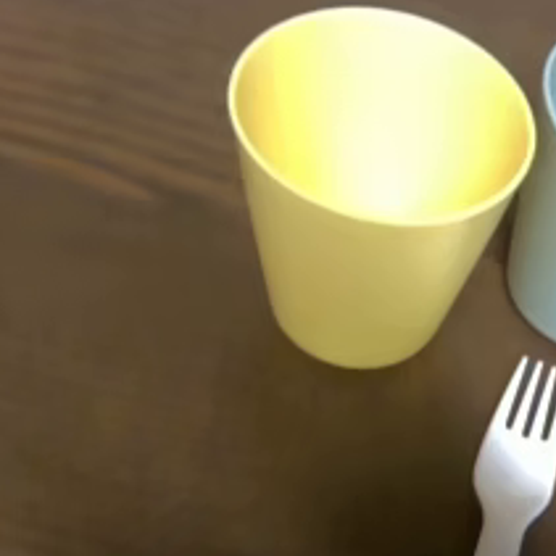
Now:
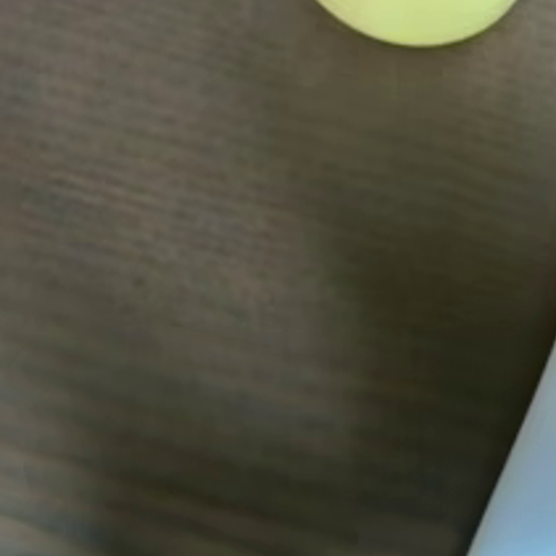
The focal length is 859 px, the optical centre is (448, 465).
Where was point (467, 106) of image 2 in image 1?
[400, 408]
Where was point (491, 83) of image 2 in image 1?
[417, 392]
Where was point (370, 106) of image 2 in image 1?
[331, 411]
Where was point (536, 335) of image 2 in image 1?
out of view
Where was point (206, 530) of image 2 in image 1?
out of view
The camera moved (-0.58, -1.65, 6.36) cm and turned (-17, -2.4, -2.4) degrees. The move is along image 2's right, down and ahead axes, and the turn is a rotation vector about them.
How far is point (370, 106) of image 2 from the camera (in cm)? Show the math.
Same point in image 1: (331, 411)
Lens distortion: small
Corrected for the turn = (331, 411) rotated by (17, 2.4, 2.4) degrees = (369, 139)
Parallax in y = 139 - 106 = 33 px
Pixels from centre = 139 - 465 = -326 px
Depth = (focal length * move down - pixels from centre * move ahead) / parallax = (859 * (-1.65) - (-326) * 6.36) / 33 = (-1417.35 - (-2073.36)) / 33 = 656.01 / 33 = 19.9 cm
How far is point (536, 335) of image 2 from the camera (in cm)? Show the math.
Same point in image 1: out of view, so can't triangulate
Depth by eye: about 18.8 cm
